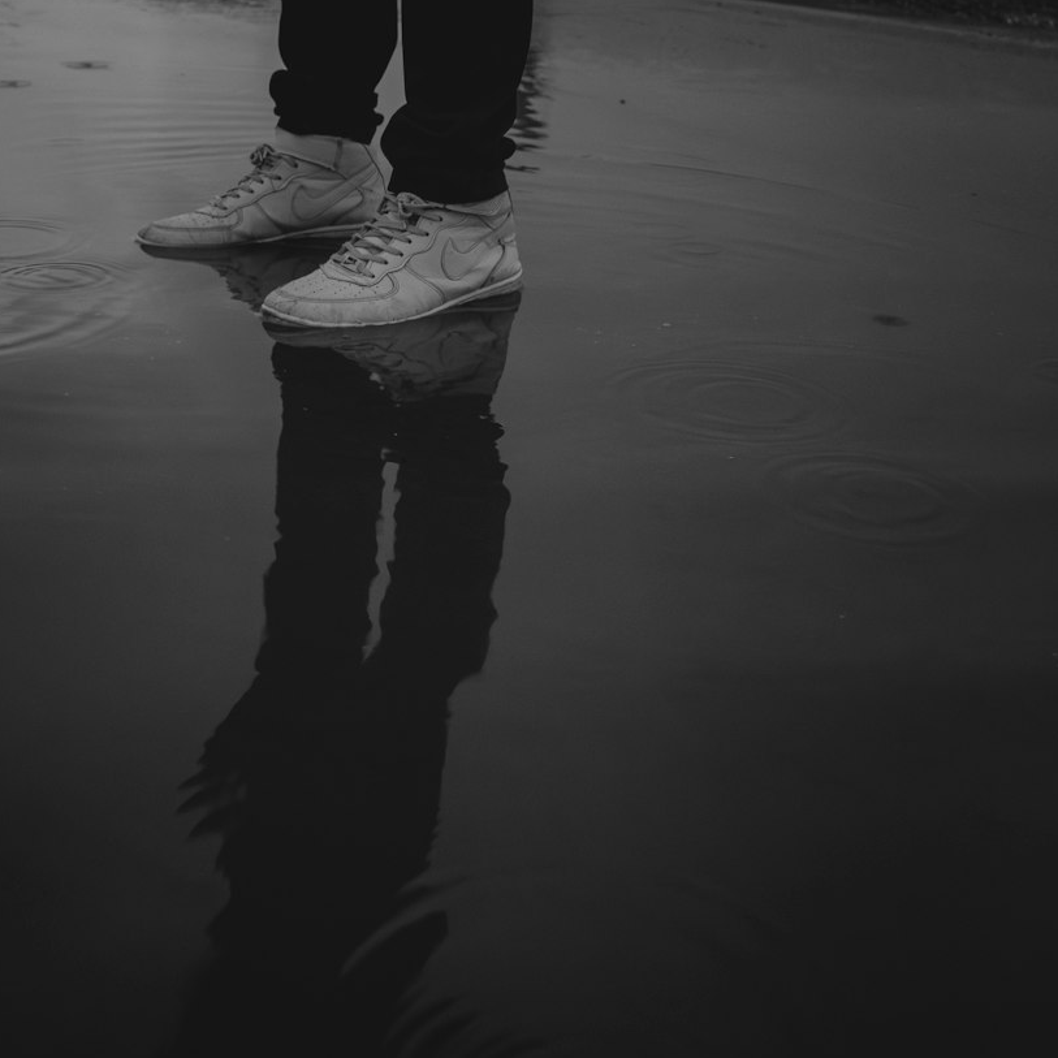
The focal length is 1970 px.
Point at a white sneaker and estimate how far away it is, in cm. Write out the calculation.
Pixel: (407, 266)
Endpoints: (263, 312), (512, 230)
Size in pixels = sqrt((512 - 263)^2 + (312 - 230)^2) = 262 px
Real size ≈ 27.0 cm
Depth = focal length * real size / size in pixels = 1970 * 27.0 / 262 = 203.0 cm
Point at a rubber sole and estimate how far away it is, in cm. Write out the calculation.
Pixel: (396, 319)
Endpoints: (263, 315), (519, 285)
Size in pixels = sqrt((519 - 263)^2 + (315 - 285)^2) = 258 px
Real size ≈ 27.0 cm
Depth = focal length * real size / size in pixels = 1970 * 27.0 / 258 = 206.2 cm
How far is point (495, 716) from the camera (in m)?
1.283
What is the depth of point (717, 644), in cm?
135.8
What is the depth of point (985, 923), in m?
1.152
